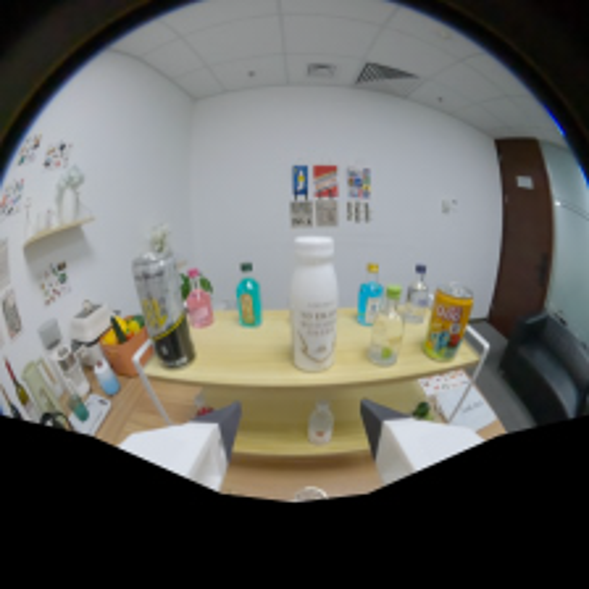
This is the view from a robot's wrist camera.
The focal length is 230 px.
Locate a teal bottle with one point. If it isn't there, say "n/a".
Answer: (248, 295)
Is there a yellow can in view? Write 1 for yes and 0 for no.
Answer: 1
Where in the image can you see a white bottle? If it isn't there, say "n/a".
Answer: (314, 303)
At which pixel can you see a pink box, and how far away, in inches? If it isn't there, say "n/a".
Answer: n/a
